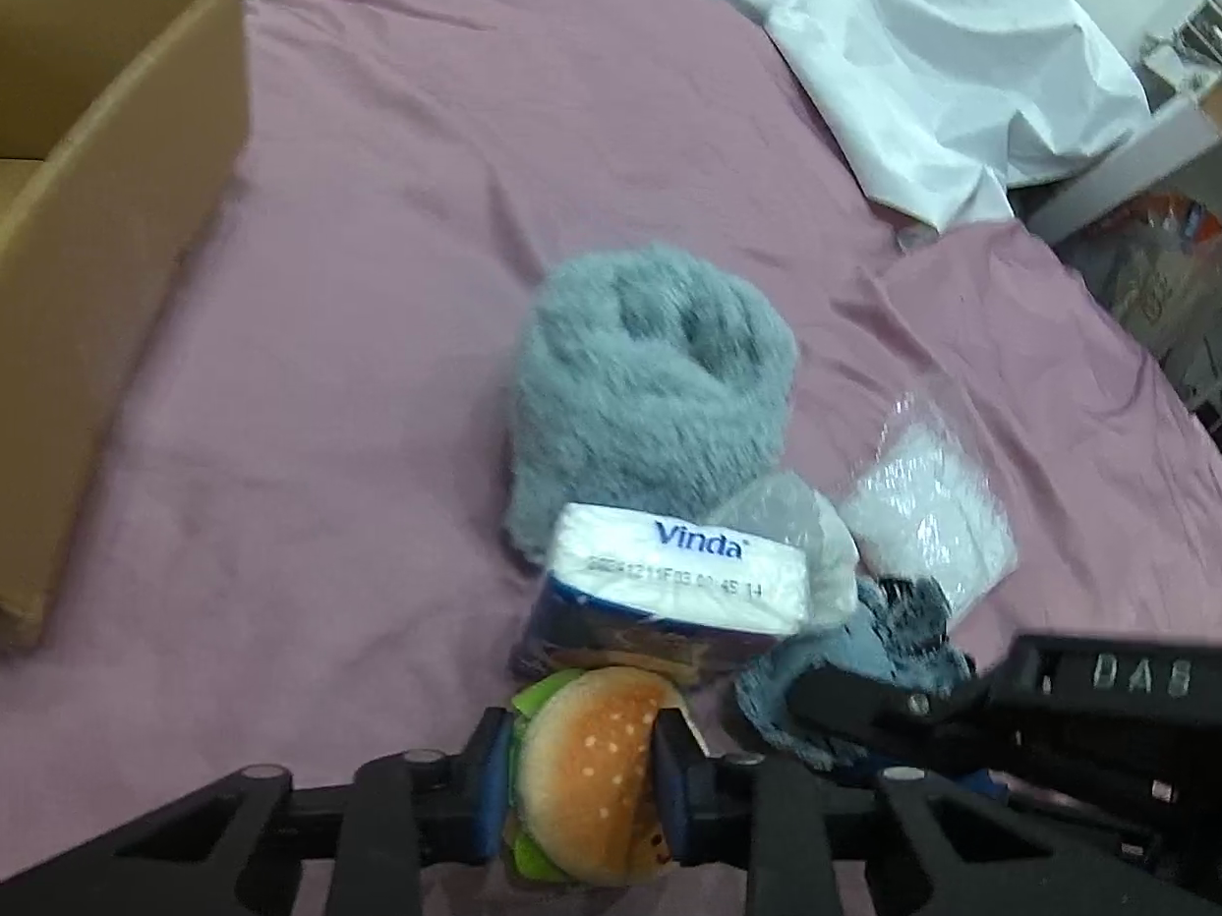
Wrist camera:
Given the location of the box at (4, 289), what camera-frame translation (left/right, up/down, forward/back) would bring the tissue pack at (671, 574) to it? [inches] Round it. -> 5 left, 2 up, 1 back
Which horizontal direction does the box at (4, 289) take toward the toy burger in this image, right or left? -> right
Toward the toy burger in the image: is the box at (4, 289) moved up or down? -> down
